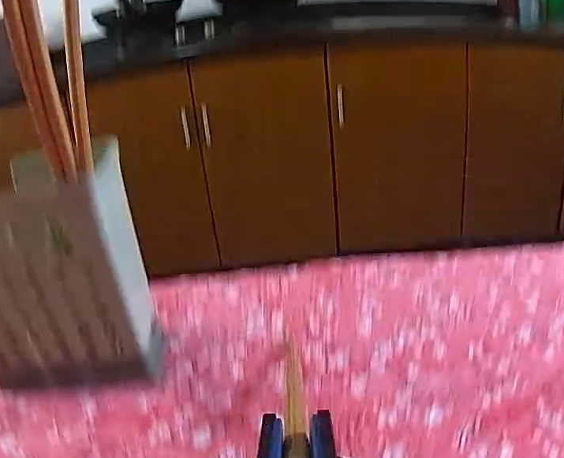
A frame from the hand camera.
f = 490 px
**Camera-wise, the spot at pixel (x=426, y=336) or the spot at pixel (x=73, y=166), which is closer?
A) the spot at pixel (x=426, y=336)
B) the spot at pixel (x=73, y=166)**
B) the spot at pixel (x=73, y=166)

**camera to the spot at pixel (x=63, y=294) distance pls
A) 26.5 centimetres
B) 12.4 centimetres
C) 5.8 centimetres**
A) 26.5 centimetres

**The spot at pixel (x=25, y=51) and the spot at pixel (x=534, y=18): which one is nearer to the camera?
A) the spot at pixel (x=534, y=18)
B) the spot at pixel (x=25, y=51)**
B) the spot at pixel (x=25, y=51)

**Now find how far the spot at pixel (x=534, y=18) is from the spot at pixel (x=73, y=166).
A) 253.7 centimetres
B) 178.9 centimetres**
B) 178.9 centimetres

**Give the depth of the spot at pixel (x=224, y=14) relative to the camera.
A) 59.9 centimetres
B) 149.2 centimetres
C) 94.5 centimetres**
B) 149.2 centimetres

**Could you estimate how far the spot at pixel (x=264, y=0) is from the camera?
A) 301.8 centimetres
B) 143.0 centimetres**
B) 143.0 centimetres

